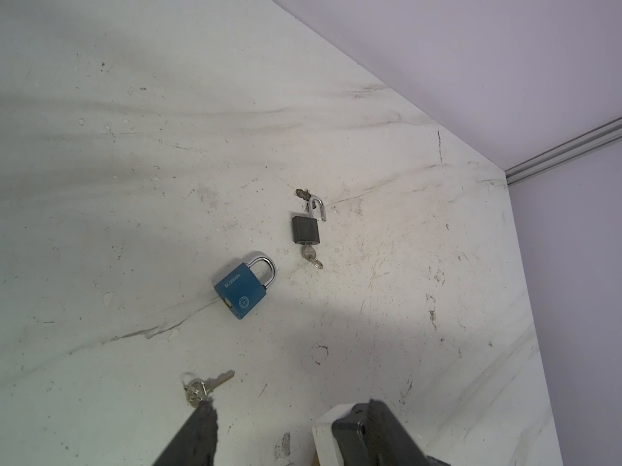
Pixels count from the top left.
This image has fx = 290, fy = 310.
Query: Pretend the robot grabs the black padlock at <305, 228> and brings it to the loose ringed key at <203, 388>. Does the gripper carry it left or right in the frame?
Result: left
Query: To get to the black padlock at <305, 228>, does the loose ringed key at <203, 388> need to travel up or down in the frame?
Result: up
Query: Please indicate whether the gripper jaws are to the right or left of the blue padlock at <243, 290> in the image.
Result: right
Query: Which way, up or down in the image, would the loose ringed key at <203, 388> have to slide to end up at the blue padlock at <243, 290>?
Result: up
Query: Would the fingertips move past the black padlock at <305, 228> with the gripper advancing 20 cm?
Result: no
